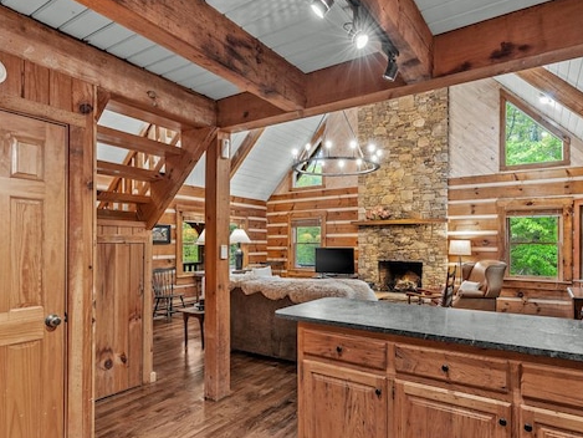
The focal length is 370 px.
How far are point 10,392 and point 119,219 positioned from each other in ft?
6.31

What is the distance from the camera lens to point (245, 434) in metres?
2.72

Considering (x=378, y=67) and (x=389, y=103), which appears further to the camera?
(x=389, y=103)

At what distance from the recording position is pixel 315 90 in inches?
111

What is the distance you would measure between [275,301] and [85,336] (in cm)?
224

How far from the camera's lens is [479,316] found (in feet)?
6.82

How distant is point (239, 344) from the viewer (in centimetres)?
477

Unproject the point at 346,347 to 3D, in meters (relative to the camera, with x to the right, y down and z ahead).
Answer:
(0.31, 0.73, 2.03)

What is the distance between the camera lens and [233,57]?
88.4 inches

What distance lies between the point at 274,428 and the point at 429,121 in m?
6.80

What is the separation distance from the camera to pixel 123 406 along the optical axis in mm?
3314

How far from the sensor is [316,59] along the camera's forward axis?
8.65 ft

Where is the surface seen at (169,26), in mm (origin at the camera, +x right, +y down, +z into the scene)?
(-569, -910, 1874)

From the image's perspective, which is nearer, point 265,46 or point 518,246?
point 265,46

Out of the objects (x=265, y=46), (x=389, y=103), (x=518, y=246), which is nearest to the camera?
(x=265, y=46)

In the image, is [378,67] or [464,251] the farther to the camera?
[464,251]

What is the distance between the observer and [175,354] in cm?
478

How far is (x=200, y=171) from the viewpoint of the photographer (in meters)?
7.96

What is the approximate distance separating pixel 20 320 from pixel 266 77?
2062mm

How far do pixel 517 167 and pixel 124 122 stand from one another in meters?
7.01

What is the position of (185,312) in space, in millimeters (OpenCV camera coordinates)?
(-1221, 1110, 4431)

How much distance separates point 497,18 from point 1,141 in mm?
2830

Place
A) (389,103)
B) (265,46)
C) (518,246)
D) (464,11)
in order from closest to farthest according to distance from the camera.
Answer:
(464,11) → (265,46) → (518,246) → (389,103)
